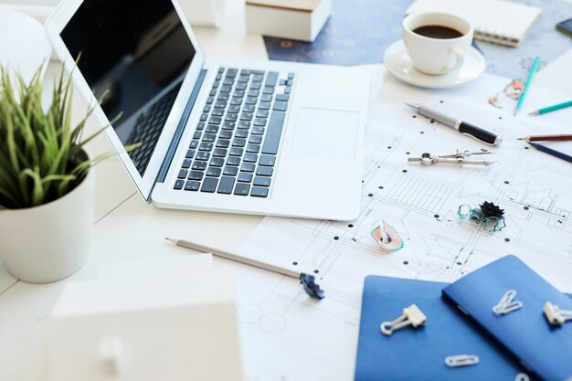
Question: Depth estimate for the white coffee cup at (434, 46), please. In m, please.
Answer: 1.38

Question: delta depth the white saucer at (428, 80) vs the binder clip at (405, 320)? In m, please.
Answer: 0.35

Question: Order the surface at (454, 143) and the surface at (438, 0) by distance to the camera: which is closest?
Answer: surface at (454, 143)

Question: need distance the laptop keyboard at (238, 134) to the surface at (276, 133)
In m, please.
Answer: 0.05

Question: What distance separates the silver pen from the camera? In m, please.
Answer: 1.32

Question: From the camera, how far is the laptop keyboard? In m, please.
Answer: 1.30

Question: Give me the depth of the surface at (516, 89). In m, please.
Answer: 1.39

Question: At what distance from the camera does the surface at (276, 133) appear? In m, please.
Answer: 1.30

